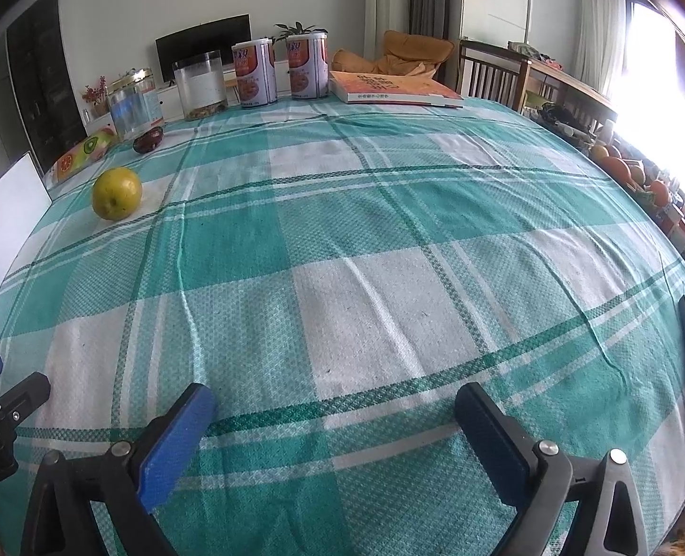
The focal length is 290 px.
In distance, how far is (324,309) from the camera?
5.38 inches

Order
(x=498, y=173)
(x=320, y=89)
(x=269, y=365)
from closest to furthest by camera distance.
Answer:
(x=269, y=365)
(x=498, y=173)
(x=320, y=89)

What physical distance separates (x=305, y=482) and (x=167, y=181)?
0.277m

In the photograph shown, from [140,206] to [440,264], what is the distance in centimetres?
24.6

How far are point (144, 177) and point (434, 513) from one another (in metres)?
0.363

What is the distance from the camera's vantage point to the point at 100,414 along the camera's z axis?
92 mm

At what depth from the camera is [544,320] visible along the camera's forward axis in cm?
13.2

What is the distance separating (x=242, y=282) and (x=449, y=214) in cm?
14.2

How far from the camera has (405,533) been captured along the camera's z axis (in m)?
0.071

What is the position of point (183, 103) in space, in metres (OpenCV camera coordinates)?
(-0.264, -0.304, 0.378)

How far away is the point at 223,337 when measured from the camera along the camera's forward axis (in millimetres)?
125

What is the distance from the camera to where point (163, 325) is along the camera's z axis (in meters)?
0.128

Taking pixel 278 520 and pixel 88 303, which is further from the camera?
pixel 88 303

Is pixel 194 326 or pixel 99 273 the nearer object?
pixel 194 326

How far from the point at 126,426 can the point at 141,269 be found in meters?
0.102

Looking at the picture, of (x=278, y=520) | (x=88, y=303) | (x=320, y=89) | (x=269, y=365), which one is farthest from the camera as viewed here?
(x=320, y=89)

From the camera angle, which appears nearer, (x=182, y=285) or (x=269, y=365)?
(x=269, y=365)

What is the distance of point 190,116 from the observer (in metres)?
0.389

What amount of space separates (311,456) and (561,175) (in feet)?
1.254

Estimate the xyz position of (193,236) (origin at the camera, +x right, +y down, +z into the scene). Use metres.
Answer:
(-0.099, -0.029, 0.176)

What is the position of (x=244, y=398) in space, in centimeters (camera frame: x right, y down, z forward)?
(-3.9, 4.8, 10.5)

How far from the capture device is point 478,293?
0.145m

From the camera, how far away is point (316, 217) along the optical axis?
0.614ft
